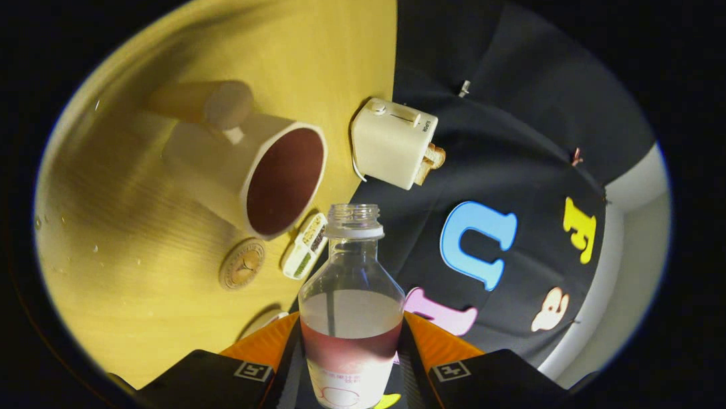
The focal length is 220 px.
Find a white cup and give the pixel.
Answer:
(257, 174)

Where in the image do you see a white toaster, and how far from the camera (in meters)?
[393,142], 0.408 meters

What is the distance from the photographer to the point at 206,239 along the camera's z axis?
0.179m

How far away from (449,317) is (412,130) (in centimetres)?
65.5

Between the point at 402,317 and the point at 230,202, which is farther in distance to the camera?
the point at 402,317

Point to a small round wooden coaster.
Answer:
(242, 264)

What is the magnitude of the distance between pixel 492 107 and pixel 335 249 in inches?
45.69

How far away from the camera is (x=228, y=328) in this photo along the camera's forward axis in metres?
0.219

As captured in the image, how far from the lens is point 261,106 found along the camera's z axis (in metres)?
0.189

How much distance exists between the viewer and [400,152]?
42.2cm

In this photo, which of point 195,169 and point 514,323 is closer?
point 195,169

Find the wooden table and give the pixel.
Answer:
(143, 288)

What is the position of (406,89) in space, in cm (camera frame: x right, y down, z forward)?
(21.5, -65.9, 93.4)

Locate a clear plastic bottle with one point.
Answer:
(350, 288)

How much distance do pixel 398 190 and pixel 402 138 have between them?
1.242ft

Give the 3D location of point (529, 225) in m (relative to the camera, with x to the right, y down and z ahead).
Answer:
(0.679, 0.078, 0.703)

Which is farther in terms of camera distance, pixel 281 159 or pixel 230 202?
pixel 281 159

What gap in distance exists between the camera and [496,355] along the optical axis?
5.8cm

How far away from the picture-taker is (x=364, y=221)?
4.18 inches

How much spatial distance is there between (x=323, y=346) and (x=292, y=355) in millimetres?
20

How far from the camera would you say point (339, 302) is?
0.310 ft

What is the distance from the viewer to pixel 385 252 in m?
0.687
